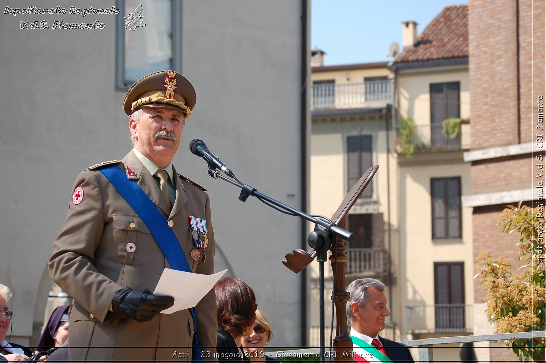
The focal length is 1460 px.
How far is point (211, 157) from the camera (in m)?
7.398
